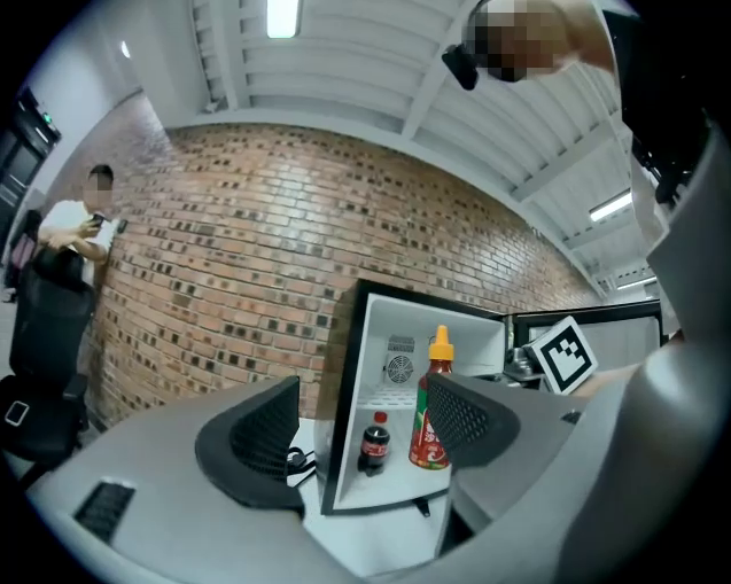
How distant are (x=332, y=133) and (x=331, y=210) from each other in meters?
0.772

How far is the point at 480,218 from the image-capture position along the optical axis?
1.211m

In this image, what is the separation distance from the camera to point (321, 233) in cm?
82.6

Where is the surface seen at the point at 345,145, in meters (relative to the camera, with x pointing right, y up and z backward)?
(-0.137, 1.055, -1.017)

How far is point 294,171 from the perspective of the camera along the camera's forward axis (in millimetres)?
865

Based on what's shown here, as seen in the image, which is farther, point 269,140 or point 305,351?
point 269,140

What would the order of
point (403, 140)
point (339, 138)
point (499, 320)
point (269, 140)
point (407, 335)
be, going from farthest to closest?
point (403, 140)
point (339, 138)
point (269, 140)
point (407, 335)
point (499, 320)

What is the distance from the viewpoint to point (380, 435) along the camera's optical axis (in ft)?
1.056

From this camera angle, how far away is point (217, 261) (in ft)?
2.192

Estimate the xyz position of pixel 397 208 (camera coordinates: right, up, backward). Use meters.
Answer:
(0.197, 0.511, -0.986)

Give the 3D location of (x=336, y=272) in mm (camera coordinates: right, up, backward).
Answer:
(-135, 92, -805)

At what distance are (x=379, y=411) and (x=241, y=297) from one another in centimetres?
70.7

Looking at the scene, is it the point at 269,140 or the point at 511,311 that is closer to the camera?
the point at 269,140

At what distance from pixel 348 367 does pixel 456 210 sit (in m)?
1.342

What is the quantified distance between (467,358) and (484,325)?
14.1 cm

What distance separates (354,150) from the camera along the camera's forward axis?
101.9 centimetres

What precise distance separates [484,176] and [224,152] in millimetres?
2346

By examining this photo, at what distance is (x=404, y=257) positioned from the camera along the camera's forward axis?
3.007ft

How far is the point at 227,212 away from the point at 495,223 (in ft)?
6.417

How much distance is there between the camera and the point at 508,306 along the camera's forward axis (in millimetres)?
1083

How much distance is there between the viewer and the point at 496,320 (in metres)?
0.380

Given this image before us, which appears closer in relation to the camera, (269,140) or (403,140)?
(269,140)

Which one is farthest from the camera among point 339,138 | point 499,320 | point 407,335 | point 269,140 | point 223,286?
point 339,138
